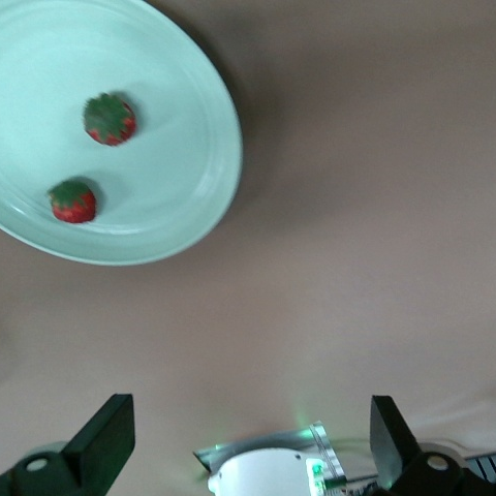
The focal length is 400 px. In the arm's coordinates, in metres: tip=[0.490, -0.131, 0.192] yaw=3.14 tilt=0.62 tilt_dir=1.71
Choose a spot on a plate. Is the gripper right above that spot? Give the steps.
Plate: at (6, 71)
Spot straight below the gripper: (239, 188)
Offset right in the picture ≈ -0.138 m
Offset up in the picture ≈ 0.083 m
Picture right, in the arm's axes = (cos(yaw), sin(yaw)) = (cos(3.14), sin(3.14)) = (-1.000, 0.002)
Picture up, in the arm's axes = (-sin(yaw), cos(yaw)) = (-0.002, -1.000)
Move = offset right × picture right + offset up × picture up = -0.138 × (-1.000, 0.002) + 0.083 × (-0.002, -1.000) = (0.138, -0.083) m
Target = tip + move = (0.490, -0.131) + (0.138, -0.083) = (0.628, -0.214) m
Length of the move = √(0.138² + (-0.083)²) = 0.161 m
Lined up (within 0.02 m)? 0.161 ≥ 0.02, so no
